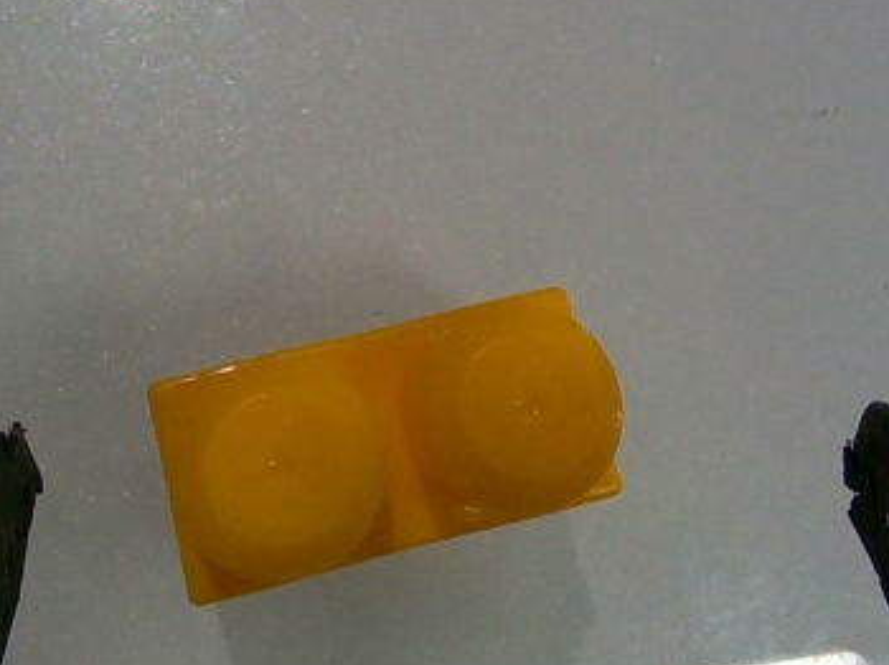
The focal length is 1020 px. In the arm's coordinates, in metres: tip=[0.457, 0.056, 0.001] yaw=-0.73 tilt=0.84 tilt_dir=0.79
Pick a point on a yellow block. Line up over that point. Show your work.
Yellow block: pixel (326, 455)
Where the gripper would land: (378, 437)
Offset right in the image ≈ -0.007 m
Offset up in the image ≈ -0.002 m
Image right, in the arm's axes = (cos(yaw), sin(yaw)) = (cos(-0.73), sin(-0.73)) = (0.745, -0.667)
Image up, in the arm's axes = (-sin(yaw), cos(yaw)) = (0.667, 0.745)
Move = offset right × image right + offset up × image up = -0.007 × (0.745, -0.667) + (-0.002) × (0.667, 0.745) = (-0.007, 0.003) m
New position = tip + move = (0.457, 0.056) + (-0.007, 0.003) = (0.450, 0.059) m
Length of the move = √((-0.007)² + 0.003²) = 0.008 m
Lined up before moving (within 0.02 m)? 0.008 < 0.02, so yes
